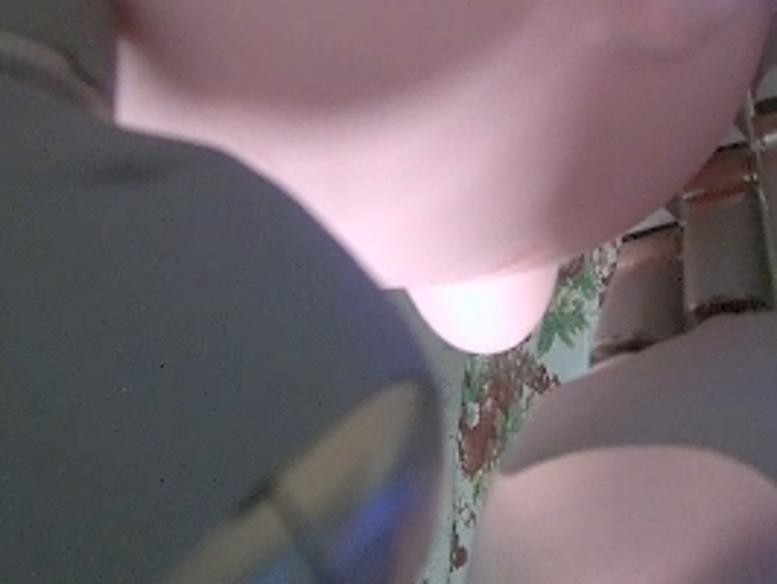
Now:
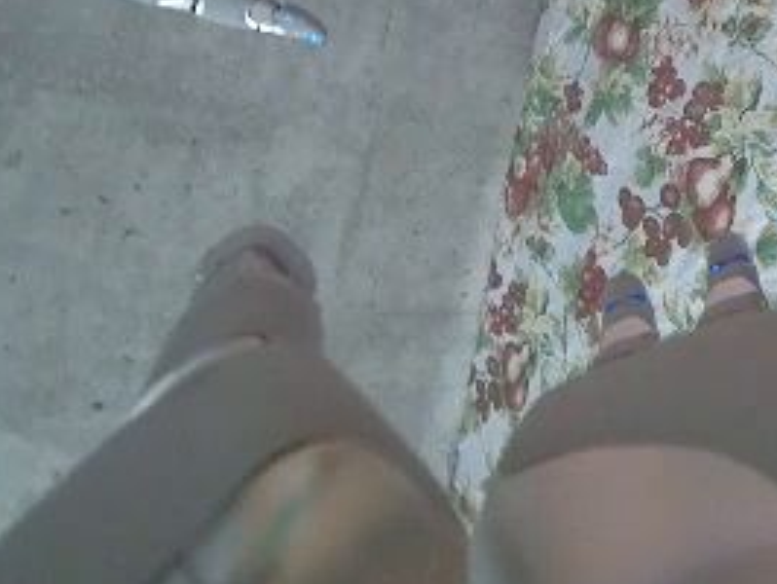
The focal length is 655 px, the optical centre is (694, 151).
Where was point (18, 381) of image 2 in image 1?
out of view
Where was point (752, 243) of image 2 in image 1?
hidden
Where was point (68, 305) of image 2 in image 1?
out of view
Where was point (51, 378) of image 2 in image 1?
out of view
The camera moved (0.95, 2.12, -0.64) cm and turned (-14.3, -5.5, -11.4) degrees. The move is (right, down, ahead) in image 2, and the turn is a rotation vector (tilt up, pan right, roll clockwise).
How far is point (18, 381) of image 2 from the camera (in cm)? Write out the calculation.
In image 1: out of view, so can't triangulate
Estimated depth ≈ 65.2 cm
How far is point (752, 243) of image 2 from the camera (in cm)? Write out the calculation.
In image 1: hidden, so can't triangulate
Estimated depth ≈ 66.2 cm
